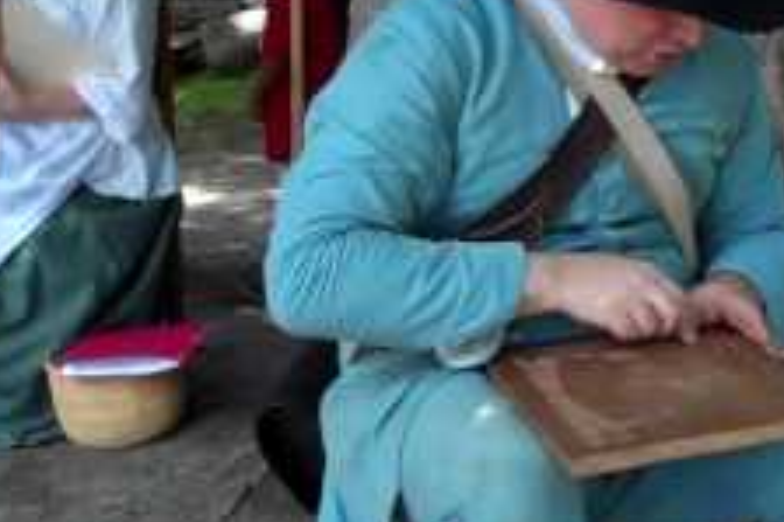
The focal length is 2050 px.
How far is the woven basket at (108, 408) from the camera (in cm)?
462.5
